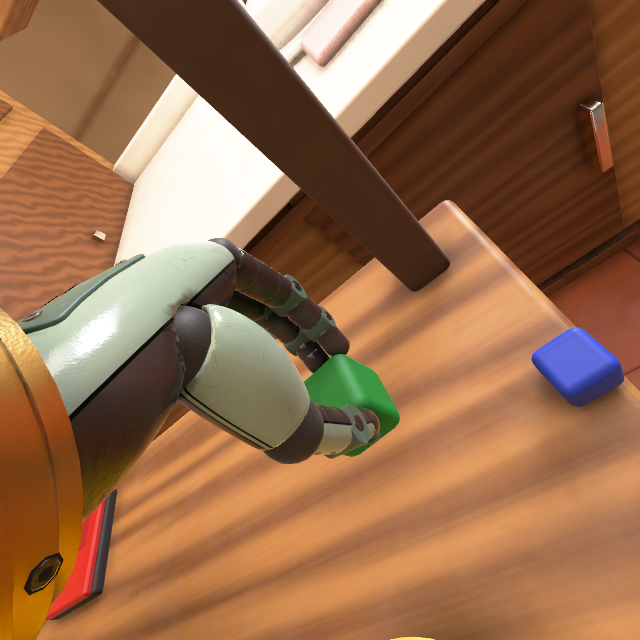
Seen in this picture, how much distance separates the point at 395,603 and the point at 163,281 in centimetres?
27.6

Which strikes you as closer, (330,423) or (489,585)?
(330,423)

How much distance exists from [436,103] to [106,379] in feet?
2.18

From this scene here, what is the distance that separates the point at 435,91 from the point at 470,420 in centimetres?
53.1

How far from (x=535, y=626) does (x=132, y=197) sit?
1467 millimetres

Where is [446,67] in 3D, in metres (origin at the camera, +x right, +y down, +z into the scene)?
(0.190, -0.379, 0.530)

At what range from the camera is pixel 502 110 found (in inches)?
23.79

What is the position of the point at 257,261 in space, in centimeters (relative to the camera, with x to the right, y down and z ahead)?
(-2.3, -2.1, 12.9)

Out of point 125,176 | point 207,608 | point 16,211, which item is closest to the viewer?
point 207,608

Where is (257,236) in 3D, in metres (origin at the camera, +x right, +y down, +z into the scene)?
(-0.122, -0.164, 0.692)

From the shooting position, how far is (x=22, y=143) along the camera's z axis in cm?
104.9

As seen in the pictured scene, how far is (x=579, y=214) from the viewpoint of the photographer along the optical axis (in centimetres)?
82.8

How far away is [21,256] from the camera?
0.82m

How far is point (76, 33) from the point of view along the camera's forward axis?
1.72 meters

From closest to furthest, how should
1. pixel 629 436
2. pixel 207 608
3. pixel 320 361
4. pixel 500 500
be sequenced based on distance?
pixel 320 361
pixel 629 436
pixel 500 500
pixel 207 608

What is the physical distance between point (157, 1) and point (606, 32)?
29.63 inches

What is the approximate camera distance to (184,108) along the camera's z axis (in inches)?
48.22

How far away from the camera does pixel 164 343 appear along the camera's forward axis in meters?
0.07

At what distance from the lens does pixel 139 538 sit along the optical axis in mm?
479

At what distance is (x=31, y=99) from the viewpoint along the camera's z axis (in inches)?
72.95

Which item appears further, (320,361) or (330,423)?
(320,361)

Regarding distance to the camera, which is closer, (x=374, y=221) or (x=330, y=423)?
(x=330, y=423)

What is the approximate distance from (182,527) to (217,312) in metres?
0.45
